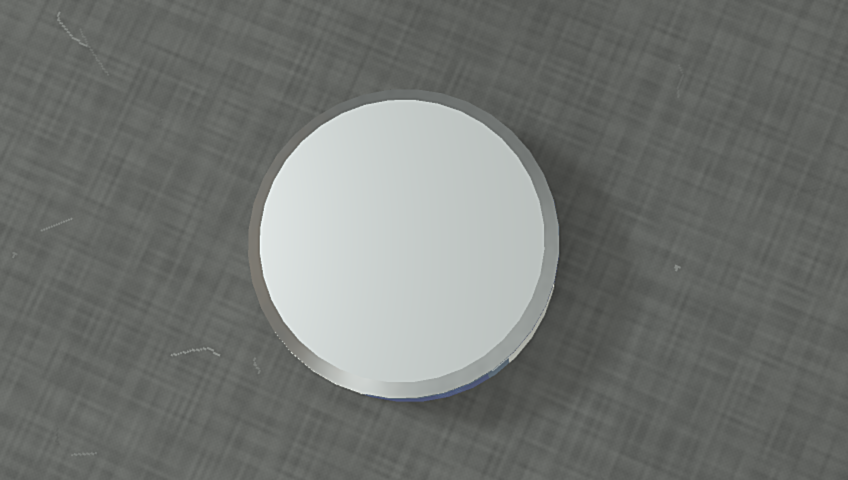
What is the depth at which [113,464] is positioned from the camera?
41.6 cm

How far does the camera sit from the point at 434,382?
37.9cm

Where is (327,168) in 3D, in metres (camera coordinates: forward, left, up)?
(0.388, 0.026, 0.019)

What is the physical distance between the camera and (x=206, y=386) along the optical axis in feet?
1.368

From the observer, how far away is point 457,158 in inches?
15.20

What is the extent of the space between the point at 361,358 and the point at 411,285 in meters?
0.024

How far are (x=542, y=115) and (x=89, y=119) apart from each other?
13.7cm

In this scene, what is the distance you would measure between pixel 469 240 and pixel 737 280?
84mm

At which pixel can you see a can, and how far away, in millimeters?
(404,245), 384 millimeters

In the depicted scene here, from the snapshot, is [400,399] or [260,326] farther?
[260,326]

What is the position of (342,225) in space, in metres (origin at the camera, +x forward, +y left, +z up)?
(0.386, 0.022, 0.004)

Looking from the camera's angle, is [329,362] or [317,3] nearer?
[329,362]

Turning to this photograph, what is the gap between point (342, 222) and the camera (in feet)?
1.265

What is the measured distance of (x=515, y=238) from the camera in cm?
38.2

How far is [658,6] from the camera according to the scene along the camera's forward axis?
424 mm

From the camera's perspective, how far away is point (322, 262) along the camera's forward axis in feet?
1.261

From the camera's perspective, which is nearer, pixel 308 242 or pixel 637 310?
pixel 308 242

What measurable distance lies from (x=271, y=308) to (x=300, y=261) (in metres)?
0.015
